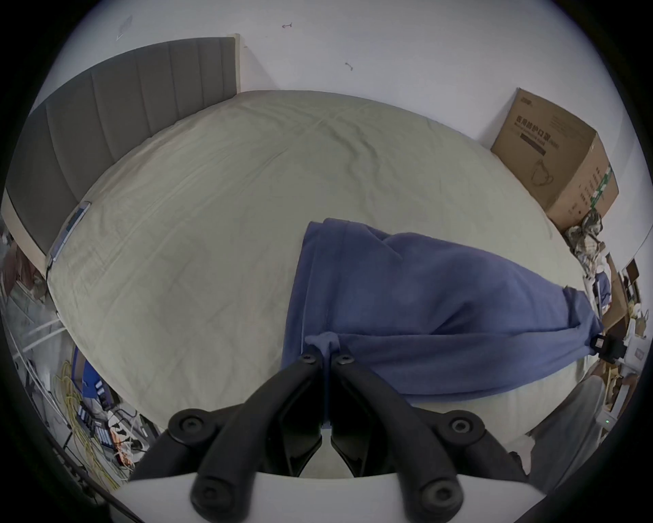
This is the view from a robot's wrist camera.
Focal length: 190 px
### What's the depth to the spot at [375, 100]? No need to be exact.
Roughly 75 centimetres from the viewpoint.

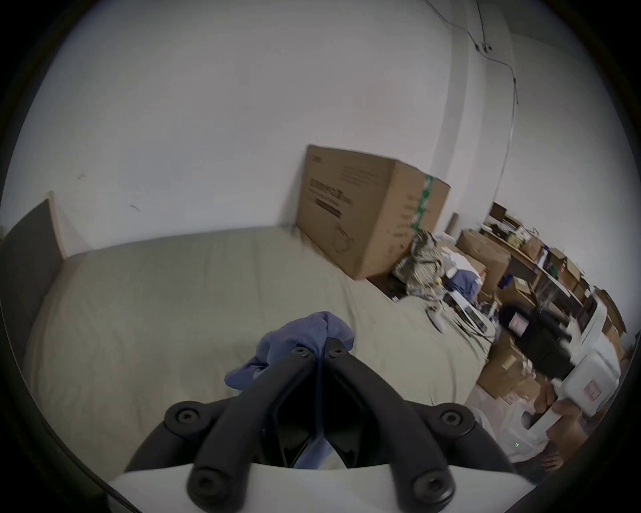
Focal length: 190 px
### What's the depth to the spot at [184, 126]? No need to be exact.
Roughly 56 centimetres from the viewpoint.

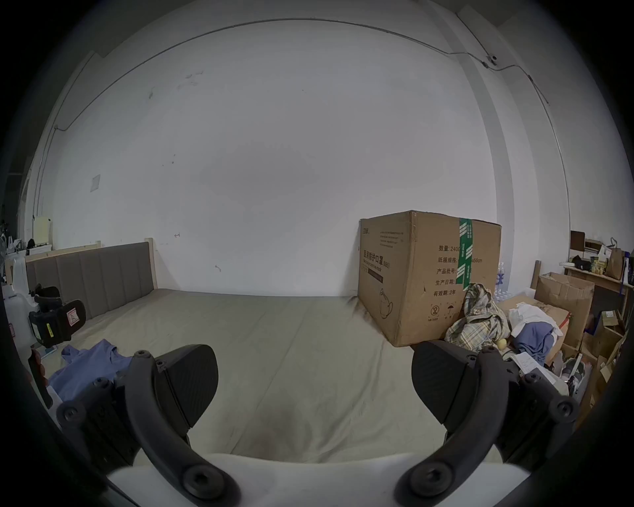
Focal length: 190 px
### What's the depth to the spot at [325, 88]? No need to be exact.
Roughly 101 centimetres from the viewpoint.

